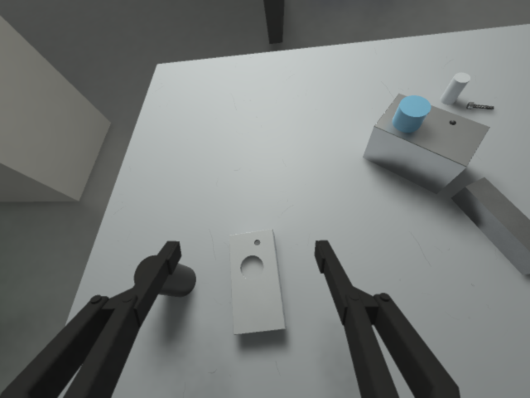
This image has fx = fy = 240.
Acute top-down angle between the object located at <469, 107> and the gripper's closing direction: 19°
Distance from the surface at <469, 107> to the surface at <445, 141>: 111 mm
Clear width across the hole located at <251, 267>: 22 mm
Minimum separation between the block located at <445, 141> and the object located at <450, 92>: 65 mm
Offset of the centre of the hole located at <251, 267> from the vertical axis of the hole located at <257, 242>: 23 mm
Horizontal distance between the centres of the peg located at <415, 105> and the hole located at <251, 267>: 190 mm
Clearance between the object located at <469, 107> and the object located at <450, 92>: 13 mm
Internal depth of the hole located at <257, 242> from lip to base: 4 mm
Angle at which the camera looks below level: 64°
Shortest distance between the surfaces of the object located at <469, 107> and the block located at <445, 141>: 68 mm
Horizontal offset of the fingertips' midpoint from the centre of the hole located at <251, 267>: 9 mm
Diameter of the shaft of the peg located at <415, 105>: 24 mm
